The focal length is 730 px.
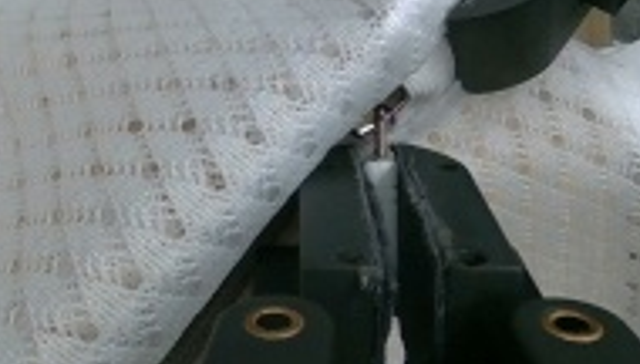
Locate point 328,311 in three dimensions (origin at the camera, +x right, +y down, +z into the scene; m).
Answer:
(0.001, 0.013, 0.076)

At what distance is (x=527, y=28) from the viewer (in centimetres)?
9.9

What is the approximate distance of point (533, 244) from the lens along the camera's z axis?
158 millimetres

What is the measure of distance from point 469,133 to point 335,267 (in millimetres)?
81

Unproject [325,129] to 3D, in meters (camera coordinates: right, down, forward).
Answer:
(0.001, -0.007, 0.100)

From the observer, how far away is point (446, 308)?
0.246 ft

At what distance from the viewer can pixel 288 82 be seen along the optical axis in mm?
100

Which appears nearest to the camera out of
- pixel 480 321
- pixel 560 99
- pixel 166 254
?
pixel 480 321

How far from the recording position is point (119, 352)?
0.095 metres

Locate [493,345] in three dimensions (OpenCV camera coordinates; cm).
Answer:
(1.7, 1.6, 7.3)

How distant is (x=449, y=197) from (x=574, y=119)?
2.85 inches

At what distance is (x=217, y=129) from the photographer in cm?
10.1

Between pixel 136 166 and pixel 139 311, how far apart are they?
21mm

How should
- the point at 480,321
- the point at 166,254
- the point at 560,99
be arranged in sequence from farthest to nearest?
the point at 560,99
the point at 166,254
the point at 480,321

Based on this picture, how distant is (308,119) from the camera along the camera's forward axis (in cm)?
9.9

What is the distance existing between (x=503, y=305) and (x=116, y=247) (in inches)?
2.04

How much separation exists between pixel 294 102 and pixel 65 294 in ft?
0.132

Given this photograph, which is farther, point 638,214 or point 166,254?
point 638,214

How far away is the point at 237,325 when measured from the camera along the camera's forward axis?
7.0 cm

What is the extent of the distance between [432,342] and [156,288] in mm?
38

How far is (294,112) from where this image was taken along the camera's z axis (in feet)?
0.324

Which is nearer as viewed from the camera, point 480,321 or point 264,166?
point 480,321

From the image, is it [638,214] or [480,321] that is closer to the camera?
[480,321]
